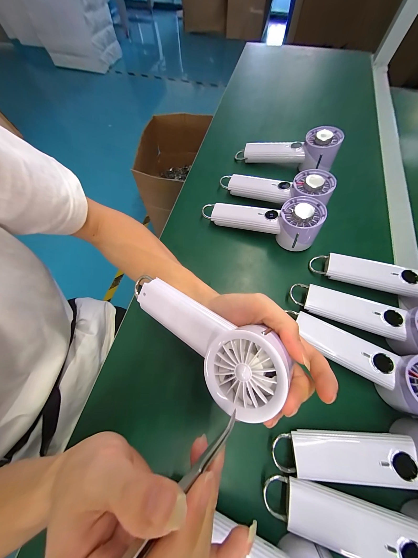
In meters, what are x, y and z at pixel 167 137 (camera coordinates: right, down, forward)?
(-0.233, -0.799, 1.079)

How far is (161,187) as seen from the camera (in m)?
0.829

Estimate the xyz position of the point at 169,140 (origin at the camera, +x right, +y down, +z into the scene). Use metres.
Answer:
(-0.225, -0.791, 1.091)

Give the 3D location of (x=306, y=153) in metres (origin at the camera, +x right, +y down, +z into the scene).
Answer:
(0.190, -0.243, 0.371)

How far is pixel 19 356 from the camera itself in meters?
0.252

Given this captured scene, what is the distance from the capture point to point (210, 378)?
153mm

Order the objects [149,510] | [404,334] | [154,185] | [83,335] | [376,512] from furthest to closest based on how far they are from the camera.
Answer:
[154,185] → [83,335] → [404,334] → [376,512] → [149,510]

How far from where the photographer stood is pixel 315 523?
178 millimetres

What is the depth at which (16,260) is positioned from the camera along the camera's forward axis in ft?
0.735

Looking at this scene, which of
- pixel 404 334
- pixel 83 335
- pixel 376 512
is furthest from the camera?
pixel 83 335

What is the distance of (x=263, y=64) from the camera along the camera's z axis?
61.7 cm

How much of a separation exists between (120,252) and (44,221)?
89 millimetres

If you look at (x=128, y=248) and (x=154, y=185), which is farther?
(x=154, y=185)

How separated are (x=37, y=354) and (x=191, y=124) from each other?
1.184 m

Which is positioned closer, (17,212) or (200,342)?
(200,342)

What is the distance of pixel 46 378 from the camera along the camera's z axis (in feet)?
0.945

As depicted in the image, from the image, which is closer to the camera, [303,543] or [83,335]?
[303,543]

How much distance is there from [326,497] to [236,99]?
80.0 centimetres

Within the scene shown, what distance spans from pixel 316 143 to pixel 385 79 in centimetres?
53.1

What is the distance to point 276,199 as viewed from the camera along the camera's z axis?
0.349m

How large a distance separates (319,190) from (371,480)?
0.359m

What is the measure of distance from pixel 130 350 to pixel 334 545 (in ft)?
0.954

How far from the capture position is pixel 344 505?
18.2cm
